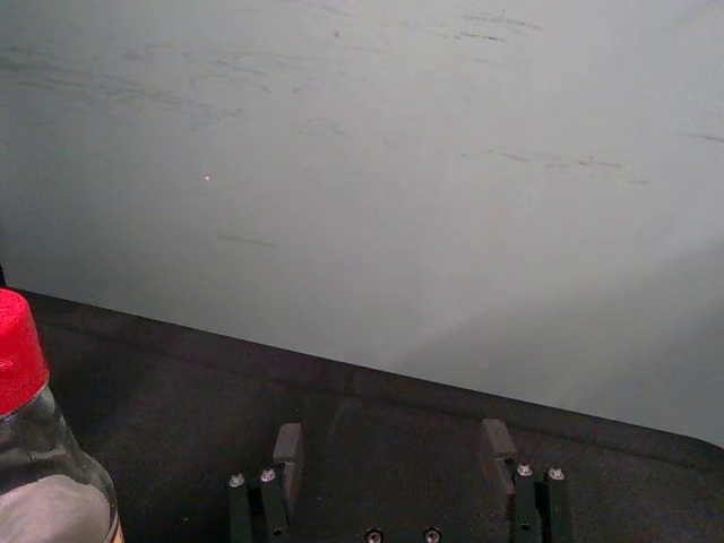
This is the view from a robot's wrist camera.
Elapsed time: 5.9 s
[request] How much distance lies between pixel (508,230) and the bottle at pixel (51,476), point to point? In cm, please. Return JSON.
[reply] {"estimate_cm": 56.2}
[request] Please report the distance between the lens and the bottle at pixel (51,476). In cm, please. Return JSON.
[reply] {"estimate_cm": 12.5}
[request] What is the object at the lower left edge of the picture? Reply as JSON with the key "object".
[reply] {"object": "clear bottle with a lid"}
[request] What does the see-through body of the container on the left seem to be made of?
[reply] Clear glass or plastic
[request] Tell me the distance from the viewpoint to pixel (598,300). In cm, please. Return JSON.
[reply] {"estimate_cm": 61.4}
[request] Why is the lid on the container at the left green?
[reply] The lid isn't green; it's red.
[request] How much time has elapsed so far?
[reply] 5.9 s
